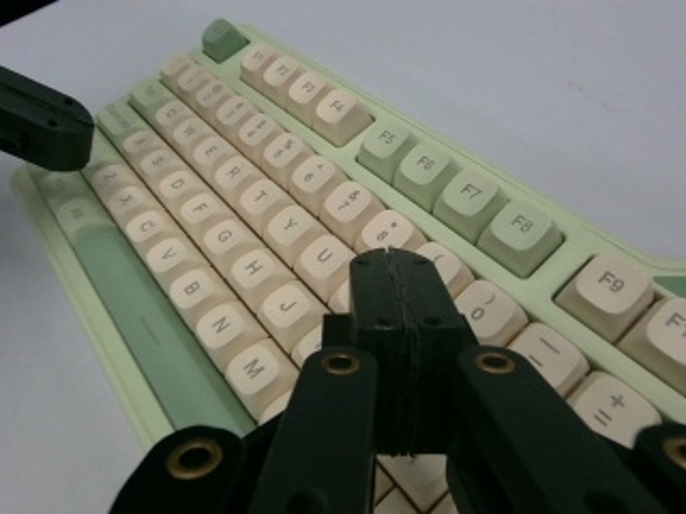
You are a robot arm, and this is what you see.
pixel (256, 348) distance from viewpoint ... 14cm
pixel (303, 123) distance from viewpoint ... 19cm
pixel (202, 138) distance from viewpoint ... 20cm
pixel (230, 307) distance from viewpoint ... 15cm
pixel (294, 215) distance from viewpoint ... 16cm
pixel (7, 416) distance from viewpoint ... 17cm
